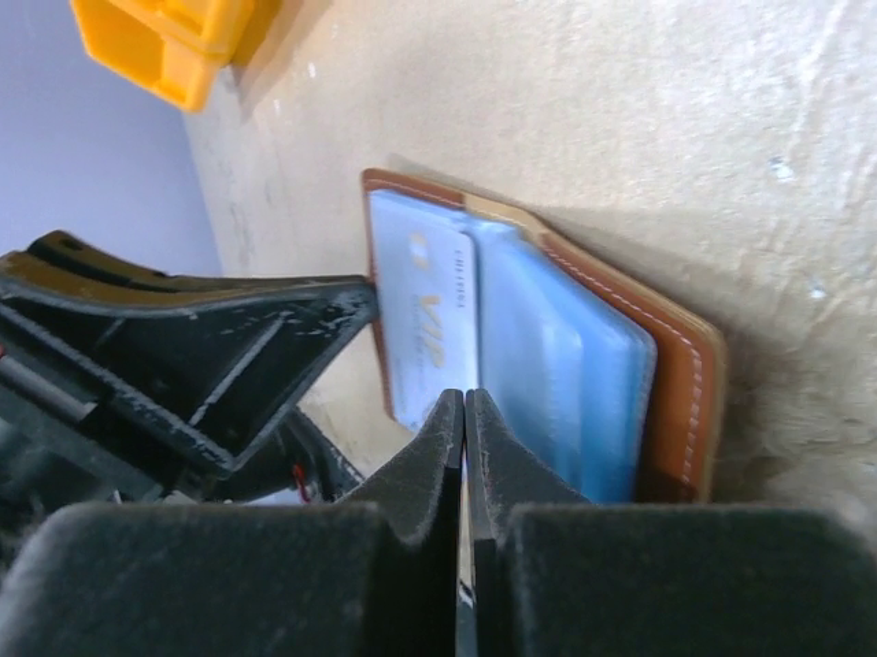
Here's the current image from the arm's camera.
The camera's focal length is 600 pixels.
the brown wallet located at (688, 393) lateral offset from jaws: right by 1.6 in
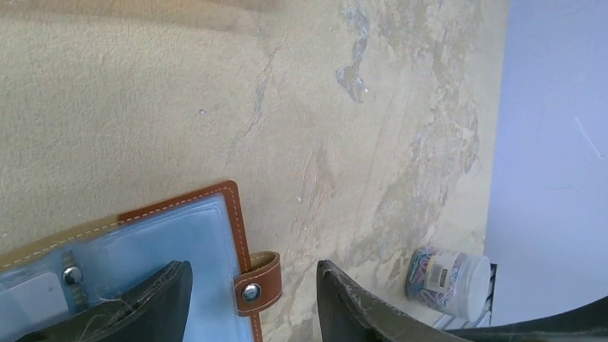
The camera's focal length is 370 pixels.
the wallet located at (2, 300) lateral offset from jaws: left by 3.0 in
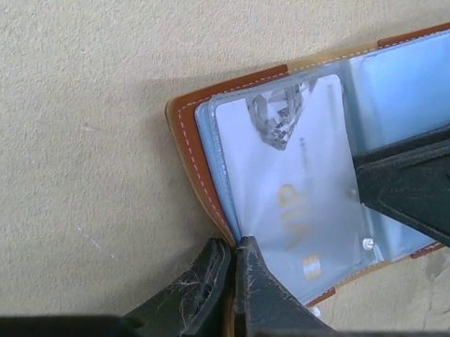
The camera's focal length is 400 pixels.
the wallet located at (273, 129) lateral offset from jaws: right by 0.6 in
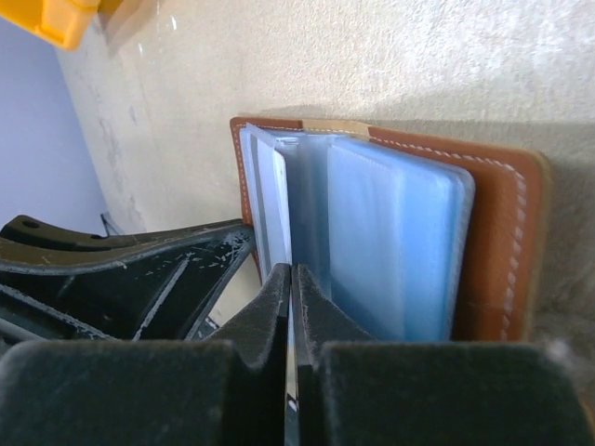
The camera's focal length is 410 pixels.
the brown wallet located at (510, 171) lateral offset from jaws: right by 1.8 in
